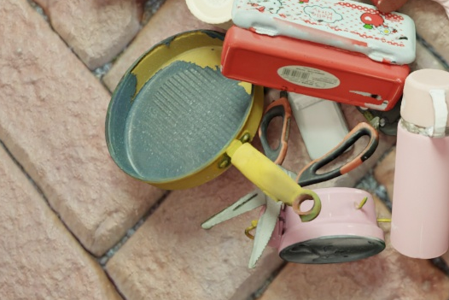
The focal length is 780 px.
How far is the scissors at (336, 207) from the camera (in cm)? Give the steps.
Edge pixels: (203, 224), (377, 224)
True span across the view: about 18.9 cm
Apparent span = 377 - 203 = 174 px
Distance from the camera = focal length * true span / apparent span = 780 * 18.9 / 174 = 84.7 cm
